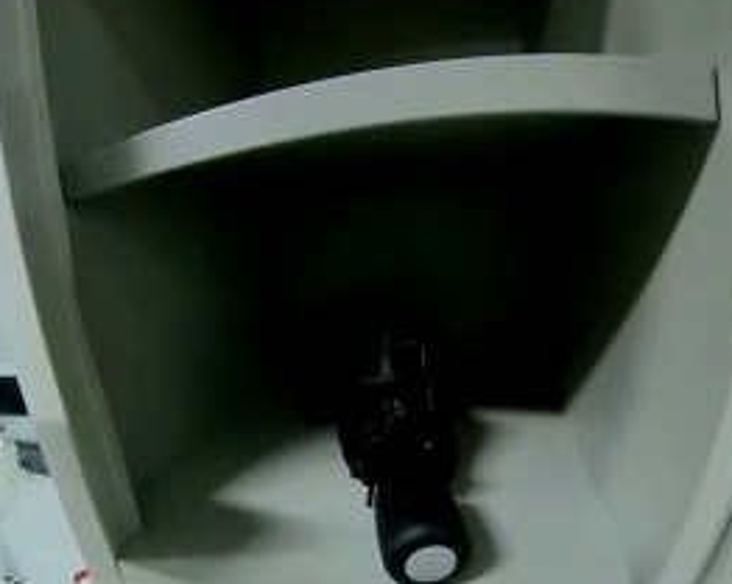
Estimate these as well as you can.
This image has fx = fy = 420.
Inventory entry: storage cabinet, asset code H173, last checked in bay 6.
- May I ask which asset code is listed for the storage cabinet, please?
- H173
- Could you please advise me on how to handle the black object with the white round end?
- Grip it gently but firmly around its smooth rounded part, and keep it clear of the compartment walls as you lift it out.
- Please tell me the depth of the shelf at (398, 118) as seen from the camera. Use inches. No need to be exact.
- ~6 inches
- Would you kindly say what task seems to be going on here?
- It looks like an item is being placed into or taken out of a shelf compartment.
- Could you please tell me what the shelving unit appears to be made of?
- Painted or laminated board
